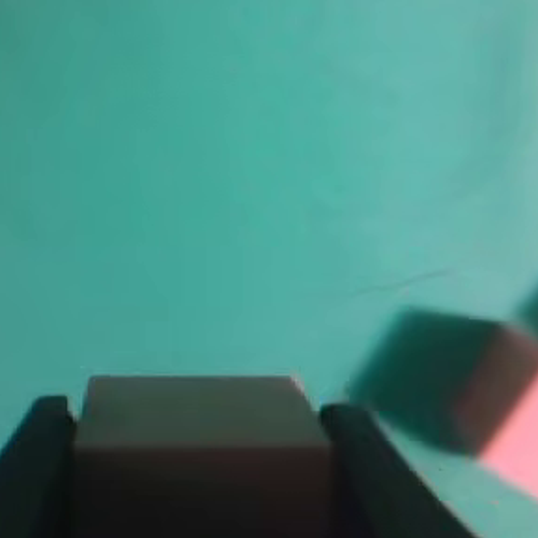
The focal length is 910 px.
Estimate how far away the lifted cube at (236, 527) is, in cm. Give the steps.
Actual size ≈ 3.0 cm
Edge pixels: (71, 527), (331, 527)
Size in the image = 331 - 71 = 260 px
Distance = focal length * actual size / size in the image = 910 * 3.0 / 260 = 10.5 cm
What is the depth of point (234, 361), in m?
0.244
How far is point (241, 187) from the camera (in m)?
0.235
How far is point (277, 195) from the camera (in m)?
0.235
